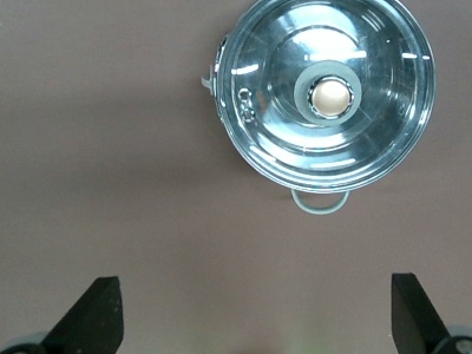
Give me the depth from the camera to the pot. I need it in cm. 46.6 cm
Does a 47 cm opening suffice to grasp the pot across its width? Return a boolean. true
